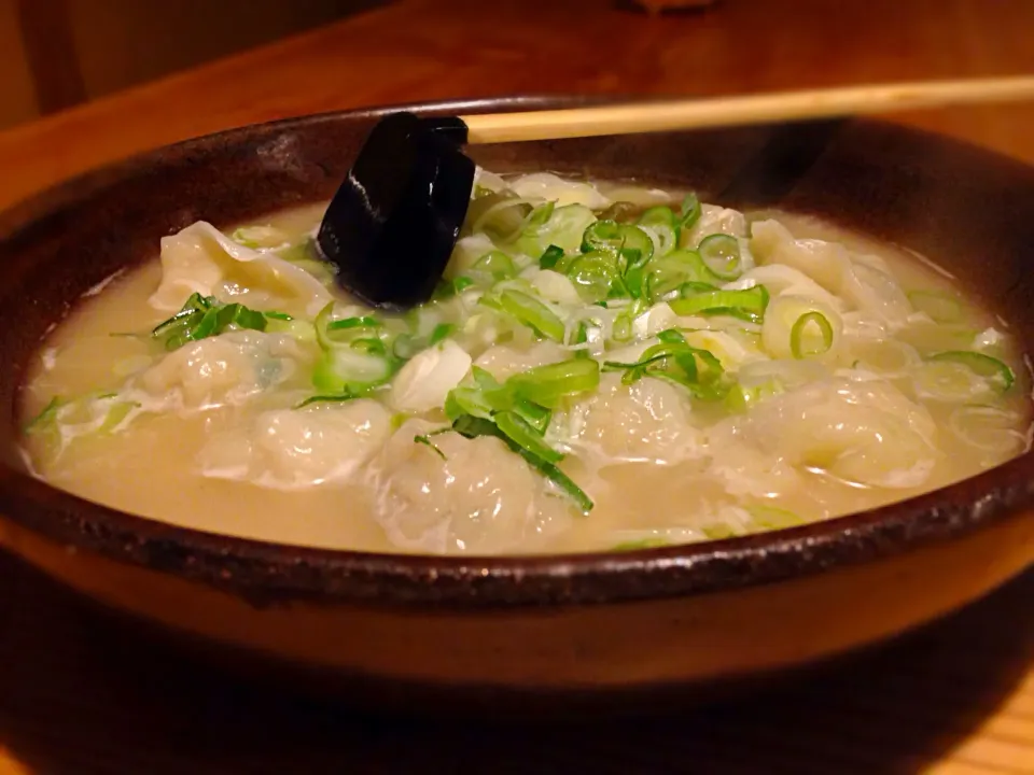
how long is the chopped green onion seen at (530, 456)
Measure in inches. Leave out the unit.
1.2

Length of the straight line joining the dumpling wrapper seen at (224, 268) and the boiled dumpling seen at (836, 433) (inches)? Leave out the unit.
6.2

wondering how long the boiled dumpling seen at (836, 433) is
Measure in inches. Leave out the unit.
1.8

